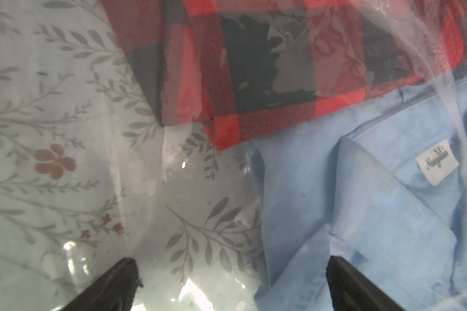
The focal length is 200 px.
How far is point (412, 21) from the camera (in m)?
0.12
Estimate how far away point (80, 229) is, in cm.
8.8
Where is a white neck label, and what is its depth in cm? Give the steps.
Position in the image: (437, 164)
Opposite edges: (429, 148), (447, 175)
Span in pixels = sqrt((447 - 429)**2 + (175 - 148)**2) = 32 px
Actual span ~ 2.2 cm
Distance = focal length * actual span / span in pixels = 200 * 2.2 / 32 = 13.8 cm
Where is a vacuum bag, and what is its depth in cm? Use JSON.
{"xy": [212, 297], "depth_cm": 10.5}
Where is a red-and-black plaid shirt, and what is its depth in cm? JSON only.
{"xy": [274, 68], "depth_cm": 10.4}
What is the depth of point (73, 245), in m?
0.09
